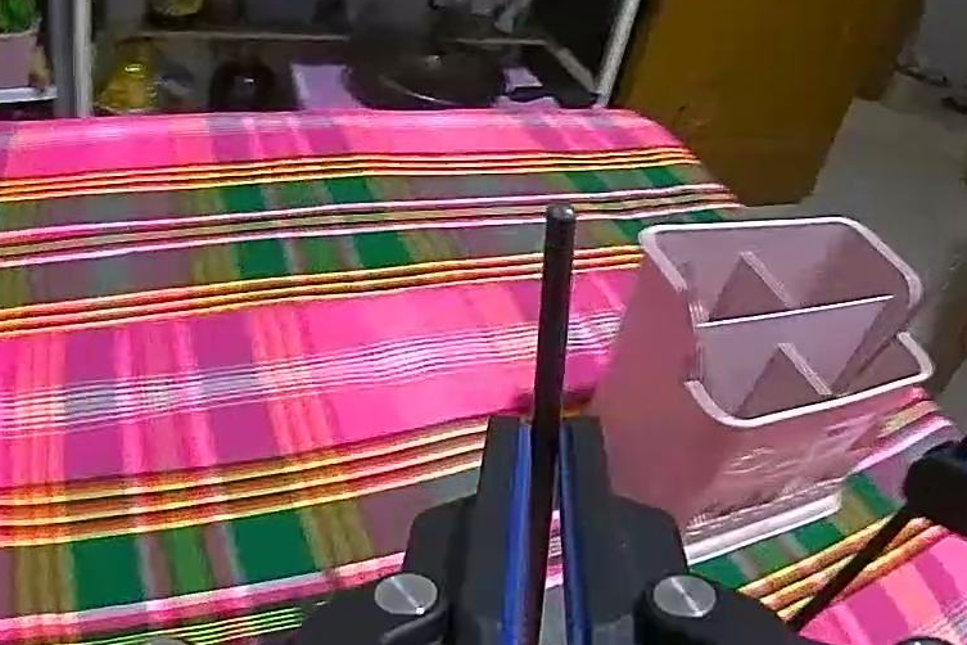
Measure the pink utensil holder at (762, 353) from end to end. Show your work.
True span ≈ 14.5 cm
Opposite edges: (755, 222), (768, 507)
Span in the image = sqrt((768 - 755)^2 + (507 - 222)^2) = 285 px
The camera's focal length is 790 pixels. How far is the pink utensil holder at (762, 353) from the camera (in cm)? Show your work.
Distance = focal length * true span / span in the image = 790 * 14.5 / 285 = 40.2 cm
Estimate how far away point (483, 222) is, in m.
0.57
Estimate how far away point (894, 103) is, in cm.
343.9
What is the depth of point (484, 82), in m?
1.52
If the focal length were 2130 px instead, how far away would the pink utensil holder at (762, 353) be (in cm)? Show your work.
Distance = focal length * true span / span in the image = 2130 * 14.5 / 285 = 108.4 cm
